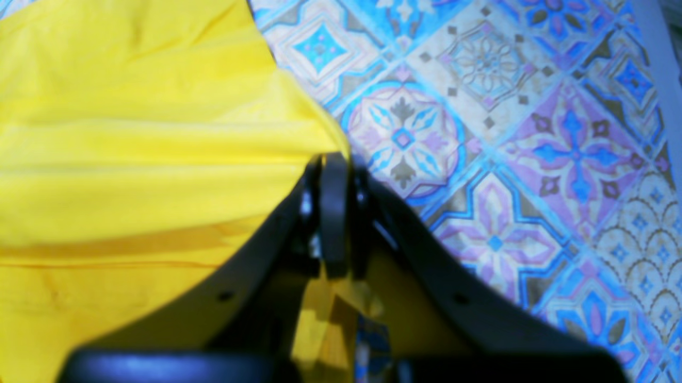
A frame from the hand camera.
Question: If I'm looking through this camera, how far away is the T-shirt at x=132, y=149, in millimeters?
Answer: 165 millimeters from the camera.

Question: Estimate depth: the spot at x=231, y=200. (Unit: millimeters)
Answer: I'd say 161 millimeters.

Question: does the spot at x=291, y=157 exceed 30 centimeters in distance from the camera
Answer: No

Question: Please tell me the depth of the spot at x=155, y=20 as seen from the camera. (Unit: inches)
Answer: 8.1 inches from the camera.

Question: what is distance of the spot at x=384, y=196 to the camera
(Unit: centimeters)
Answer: Its depth is about 9.1 centimeters.

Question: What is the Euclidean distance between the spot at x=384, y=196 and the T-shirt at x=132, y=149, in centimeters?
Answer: About 15.4 centimeters apart.

